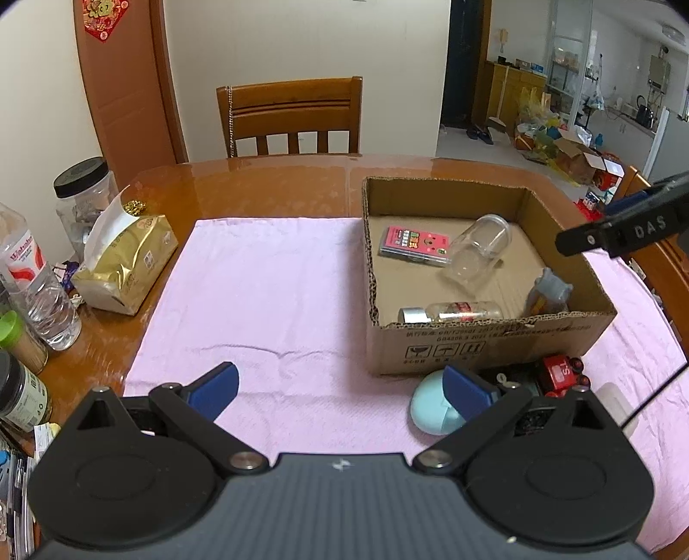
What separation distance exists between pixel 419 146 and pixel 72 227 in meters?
2.136

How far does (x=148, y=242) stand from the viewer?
0.345m

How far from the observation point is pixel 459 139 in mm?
2853

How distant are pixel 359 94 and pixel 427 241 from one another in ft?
1.915

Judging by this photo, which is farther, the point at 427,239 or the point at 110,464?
the point at 427,239

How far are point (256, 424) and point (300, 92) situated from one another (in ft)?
2.616

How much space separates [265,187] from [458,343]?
1.395 ft

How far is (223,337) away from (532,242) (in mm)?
420

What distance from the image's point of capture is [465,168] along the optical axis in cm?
60.5

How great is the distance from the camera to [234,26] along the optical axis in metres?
1.362

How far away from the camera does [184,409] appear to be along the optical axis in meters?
0.078

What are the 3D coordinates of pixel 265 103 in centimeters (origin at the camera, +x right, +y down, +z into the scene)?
(-20.1, -49.5, 73.3)

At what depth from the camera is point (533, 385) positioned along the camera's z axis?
26.0 centimetres

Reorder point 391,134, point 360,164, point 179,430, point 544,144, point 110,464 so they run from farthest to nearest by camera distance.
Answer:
point 544,144 > point 391,134 > point 360,164 > point 179,430 > point 110,464

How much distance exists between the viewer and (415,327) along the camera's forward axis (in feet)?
0.746

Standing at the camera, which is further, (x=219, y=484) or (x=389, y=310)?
(x=389, y=310)

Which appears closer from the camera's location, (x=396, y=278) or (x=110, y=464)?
(x=110, y=464)

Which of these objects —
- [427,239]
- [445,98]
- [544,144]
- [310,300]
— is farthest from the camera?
[445,98]

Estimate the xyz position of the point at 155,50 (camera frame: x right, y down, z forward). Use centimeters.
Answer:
(-115.6, -149.4, 132.0)

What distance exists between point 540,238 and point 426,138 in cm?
189.9

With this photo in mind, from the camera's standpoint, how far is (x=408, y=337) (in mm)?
235

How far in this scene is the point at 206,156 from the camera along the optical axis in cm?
202.2

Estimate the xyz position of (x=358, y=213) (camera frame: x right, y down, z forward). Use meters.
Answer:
(0.027, -0.112, 0.464)
